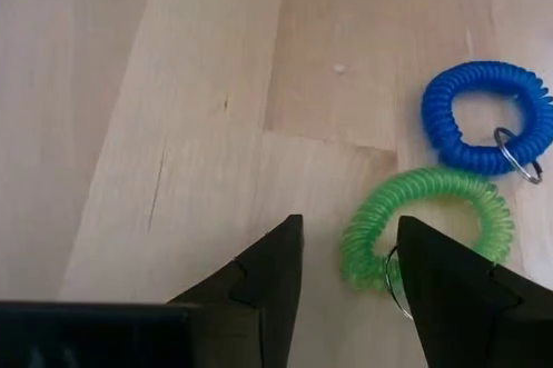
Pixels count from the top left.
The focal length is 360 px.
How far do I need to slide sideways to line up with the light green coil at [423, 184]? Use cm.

Right 2.5 centimetres.

